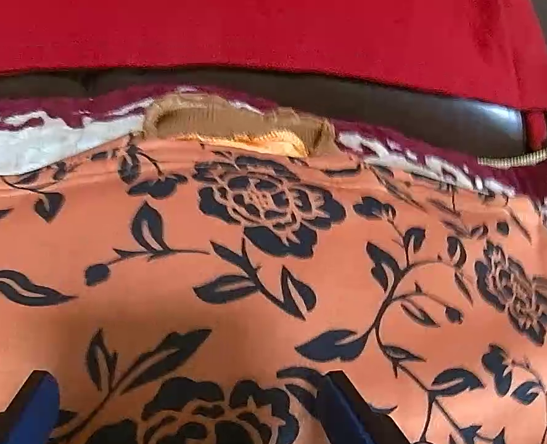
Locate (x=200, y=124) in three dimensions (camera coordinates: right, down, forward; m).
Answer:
(-0.045, -0.064, 0.237)

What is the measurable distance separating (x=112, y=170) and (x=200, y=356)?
118 mm

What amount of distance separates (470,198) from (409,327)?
0.151 meters

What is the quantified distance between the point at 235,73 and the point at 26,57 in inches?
9.40

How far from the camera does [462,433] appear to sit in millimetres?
125

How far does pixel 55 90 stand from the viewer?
35.8cm

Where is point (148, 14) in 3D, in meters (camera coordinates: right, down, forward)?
(-0.122, -0.235, 0.359)

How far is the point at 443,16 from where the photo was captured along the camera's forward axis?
0.421m

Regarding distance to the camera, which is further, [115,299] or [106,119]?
[106,119]

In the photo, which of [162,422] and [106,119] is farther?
[106,119]

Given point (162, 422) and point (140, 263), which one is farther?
point (140, 263)

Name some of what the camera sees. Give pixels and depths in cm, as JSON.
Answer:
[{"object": "tan garment", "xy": [237, 128], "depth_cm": 24.7}]

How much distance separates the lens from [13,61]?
1.085ft

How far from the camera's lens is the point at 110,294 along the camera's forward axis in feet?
0.444

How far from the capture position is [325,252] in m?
0.172

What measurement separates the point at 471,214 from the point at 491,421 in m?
0.144

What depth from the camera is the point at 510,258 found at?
8.47 inches

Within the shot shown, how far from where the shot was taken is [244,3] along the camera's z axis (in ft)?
1.242
